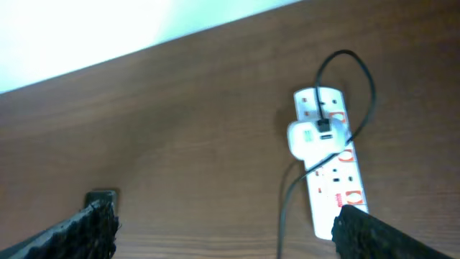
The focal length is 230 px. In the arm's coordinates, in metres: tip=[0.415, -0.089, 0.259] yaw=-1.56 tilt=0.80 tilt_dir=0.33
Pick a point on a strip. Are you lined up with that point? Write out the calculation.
Strip: pixel (334, 183)
Where the gripper would land if lowered vertically: (284, 208)
Gap right in the image ≈ 0.069 m
Gap up in the image ≈ 0.032 m
Image right, in the arm's axes = (cos(yaw), sin(yaw)) = (cos(-1.56), sin(-1.56)) = (0.011, -1.000)
Image up, in the arm's axes = (-sin(yaw), cos(yaw)) = (1.000, 0.011)
Move = gap right × image right + gap up × image up = 0.069 × (0.011, -1.000) + 0.032 × (1.000, 0.011) = (0.033, -0.069) m
New position = tip + move = (0.415, -0.089) + (0.033, -0.069) = (0.448, -0.158) m
Distance to move = √(0.033² + (-0.069)²) = 0.076 m
Lined up (within 0.02 m)? 0.076 ≥ 0.02, so no
